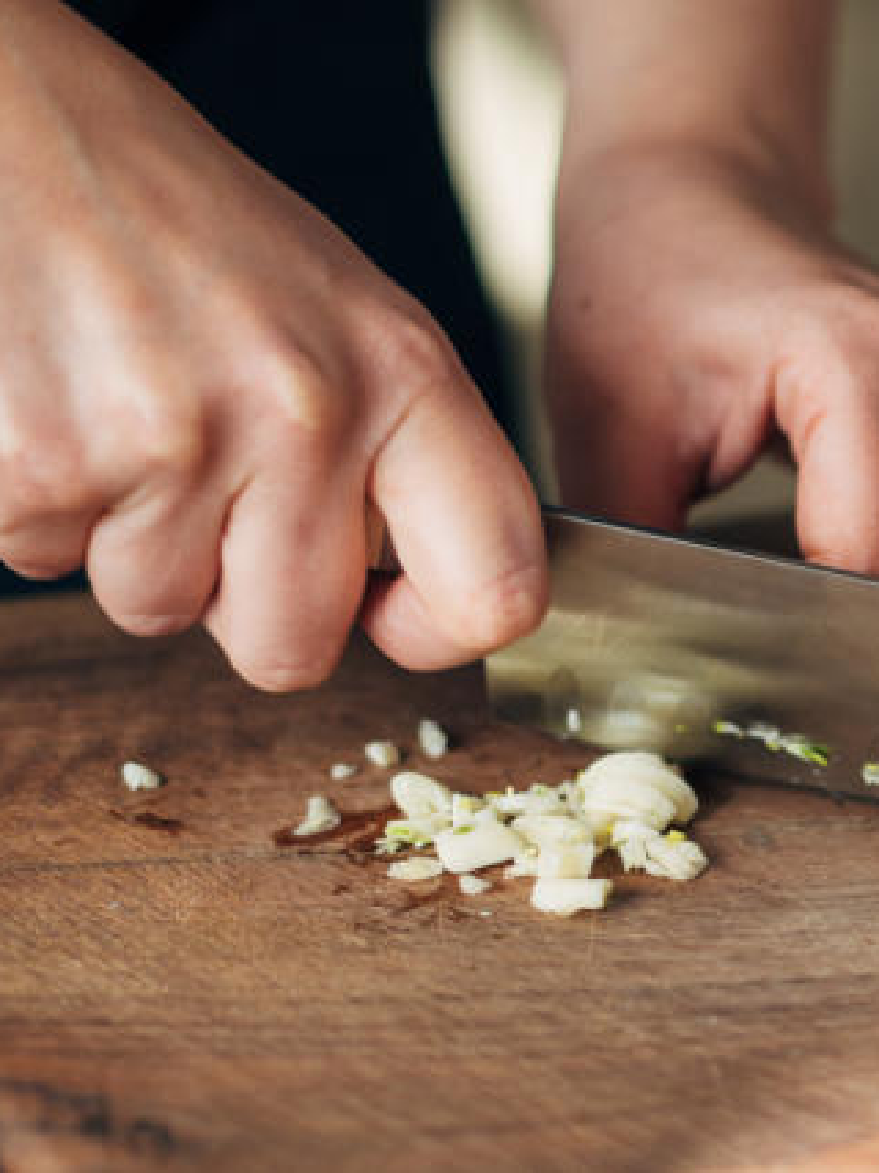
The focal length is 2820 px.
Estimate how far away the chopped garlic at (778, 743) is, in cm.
48.6
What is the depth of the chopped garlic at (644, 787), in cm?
47.5
